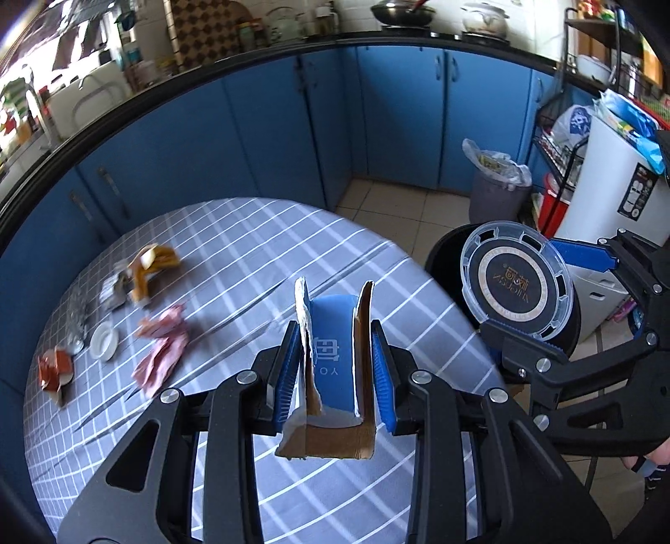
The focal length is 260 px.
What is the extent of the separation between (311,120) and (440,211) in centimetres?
73.3

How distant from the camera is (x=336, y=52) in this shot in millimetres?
819

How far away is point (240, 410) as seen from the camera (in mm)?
60

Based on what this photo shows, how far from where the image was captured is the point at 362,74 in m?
0.899

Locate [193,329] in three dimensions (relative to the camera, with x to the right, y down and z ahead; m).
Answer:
(-0.114, 0.048, 0.183)

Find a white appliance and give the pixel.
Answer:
[611,183]

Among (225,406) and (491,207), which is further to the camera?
(491,207)

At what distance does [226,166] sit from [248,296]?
48.3 centimetres

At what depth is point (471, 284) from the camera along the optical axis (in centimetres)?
14.7

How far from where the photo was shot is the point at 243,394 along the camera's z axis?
67mm

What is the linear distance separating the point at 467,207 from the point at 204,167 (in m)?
1.175

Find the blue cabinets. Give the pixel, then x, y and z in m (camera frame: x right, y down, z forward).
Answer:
(292, 137), at (-0.137, -0.432, 0.762)

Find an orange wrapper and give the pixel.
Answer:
[63,363]

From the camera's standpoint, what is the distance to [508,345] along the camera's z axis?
105mm

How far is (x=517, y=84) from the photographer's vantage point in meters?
0.640

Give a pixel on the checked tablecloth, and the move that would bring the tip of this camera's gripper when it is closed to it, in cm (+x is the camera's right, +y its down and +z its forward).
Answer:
(251, 258), offset (-7.4, -4.5, 9.4)

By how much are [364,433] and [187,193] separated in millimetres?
547

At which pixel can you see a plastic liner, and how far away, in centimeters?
(512,173), 79.2 centimeters

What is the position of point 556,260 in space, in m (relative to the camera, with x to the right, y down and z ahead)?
(0.166, -0.007, 0.140)

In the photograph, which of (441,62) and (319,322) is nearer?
(319,322)

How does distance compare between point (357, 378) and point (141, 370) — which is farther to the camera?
point (141, 370)

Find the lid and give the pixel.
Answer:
(517,282)

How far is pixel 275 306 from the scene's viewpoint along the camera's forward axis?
190 millimetres
